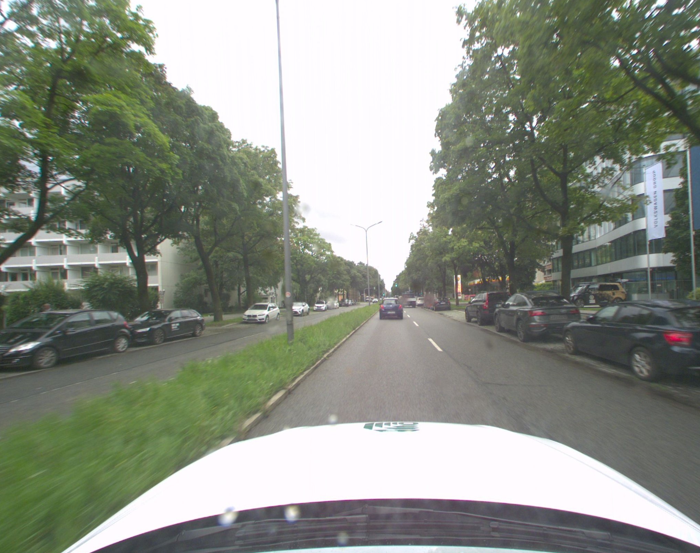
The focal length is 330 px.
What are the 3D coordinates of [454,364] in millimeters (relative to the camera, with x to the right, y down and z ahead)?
(2387, 1964, 7258)

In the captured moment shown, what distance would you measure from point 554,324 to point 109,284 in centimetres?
2977

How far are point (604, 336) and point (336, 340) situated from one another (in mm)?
7000

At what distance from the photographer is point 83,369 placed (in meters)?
9.63

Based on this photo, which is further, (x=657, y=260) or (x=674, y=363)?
(x=657, y=260)

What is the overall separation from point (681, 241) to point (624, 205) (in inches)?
629

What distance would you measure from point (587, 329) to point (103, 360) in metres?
14.0

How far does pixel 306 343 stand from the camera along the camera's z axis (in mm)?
8510

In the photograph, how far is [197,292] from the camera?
4512cm

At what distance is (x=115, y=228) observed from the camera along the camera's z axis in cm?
2034

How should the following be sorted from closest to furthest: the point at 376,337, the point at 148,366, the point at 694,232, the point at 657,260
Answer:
the point at 148,366 → the point at 376,337 → the point at 694,232 → the point at 657,260

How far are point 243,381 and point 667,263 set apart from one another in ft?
117

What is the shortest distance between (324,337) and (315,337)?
0.52 metres

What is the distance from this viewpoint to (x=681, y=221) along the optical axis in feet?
67.5

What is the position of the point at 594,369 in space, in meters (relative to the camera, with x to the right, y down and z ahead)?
(5.16, 1.93, 6.41)

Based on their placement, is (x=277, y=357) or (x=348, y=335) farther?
(x=348, y=335)

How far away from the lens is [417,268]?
5976 cm

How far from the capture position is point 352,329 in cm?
1452

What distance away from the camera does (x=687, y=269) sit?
1997cm

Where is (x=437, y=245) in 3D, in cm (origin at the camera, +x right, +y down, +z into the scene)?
(962, -322, 3539)

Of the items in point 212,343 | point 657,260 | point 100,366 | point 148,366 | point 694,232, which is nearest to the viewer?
point 148,366

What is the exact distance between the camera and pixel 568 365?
6795 mm

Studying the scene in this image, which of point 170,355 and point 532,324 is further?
point 170,355
